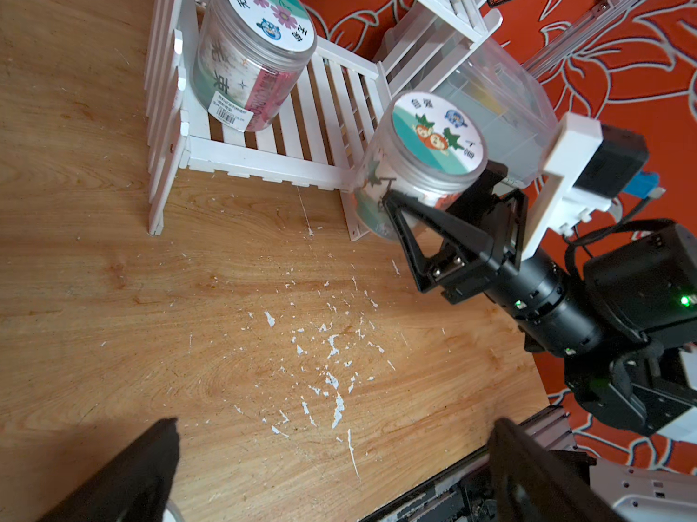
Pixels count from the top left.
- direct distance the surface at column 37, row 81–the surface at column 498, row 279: 480 millimeters.
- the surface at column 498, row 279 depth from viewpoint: 240 millimeters.
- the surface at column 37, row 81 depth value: 305 millimeters.
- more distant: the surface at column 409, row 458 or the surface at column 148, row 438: The surface at column 409, row 458.
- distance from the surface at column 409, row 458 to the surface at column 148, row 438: 434 millimeters.
